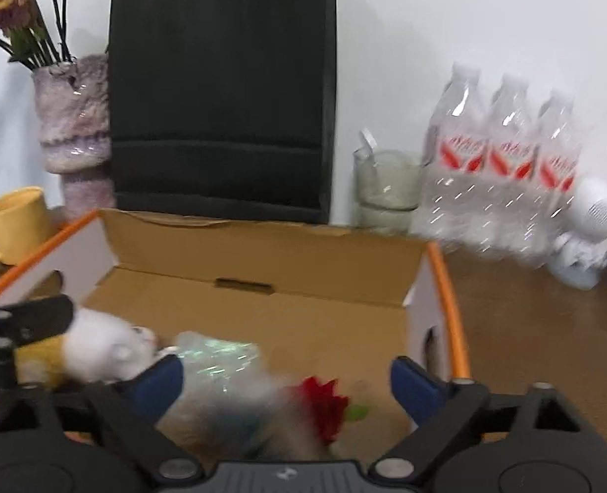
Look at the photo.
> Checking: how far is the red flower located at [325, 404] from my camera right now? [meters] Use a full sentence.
The depth at the red flower located at [325, 404] is 0.174 m.
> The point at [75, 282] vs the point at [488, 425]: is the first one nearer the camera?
no
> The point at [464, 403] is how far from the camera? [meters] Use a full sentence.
The camera is separated from the point at [464, 403] by 0.077 m.
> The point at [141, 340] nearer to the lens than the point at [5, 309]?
no
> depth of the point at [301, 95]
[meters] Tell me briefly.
The depth at the point at [301, 95] is 0.316 m.
